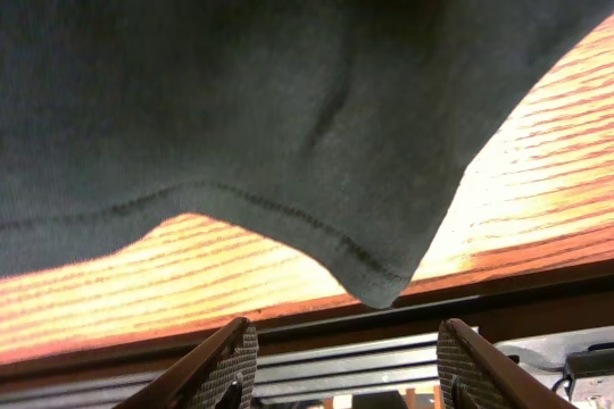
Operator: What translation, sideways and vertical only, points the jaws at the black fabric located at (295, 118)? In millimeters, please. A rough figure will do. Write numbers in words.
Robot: fourteen millimetres left, fifty millimetres up
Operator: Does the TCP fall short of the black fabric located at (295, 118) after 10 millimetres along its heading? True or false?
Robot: true
